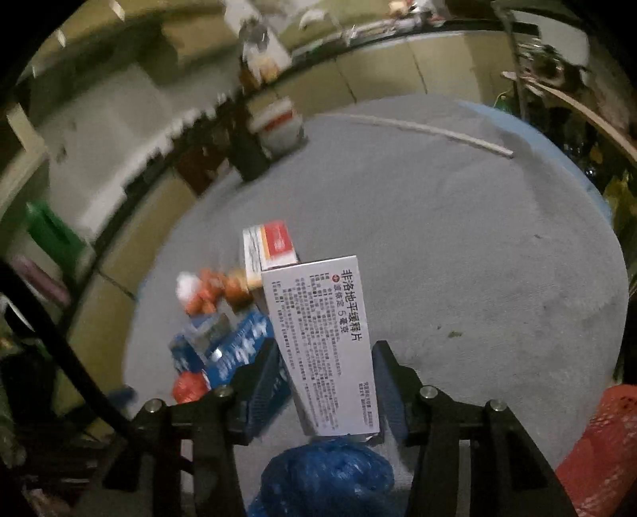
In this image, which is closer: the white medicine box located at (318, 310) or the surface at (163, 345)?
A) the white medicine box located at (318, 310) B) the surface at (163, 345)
A
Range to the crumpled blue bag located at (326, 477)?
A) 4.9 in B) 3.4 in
B
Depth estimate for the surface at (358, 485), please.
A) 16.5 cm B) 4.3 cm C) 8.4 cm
C
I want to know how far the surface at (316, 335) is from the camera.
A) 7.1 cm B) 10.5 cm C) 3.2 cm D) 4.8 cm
B
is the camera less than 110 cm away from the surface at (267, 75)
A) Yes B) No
B
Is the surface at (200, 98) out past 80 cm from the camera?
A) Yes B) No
A
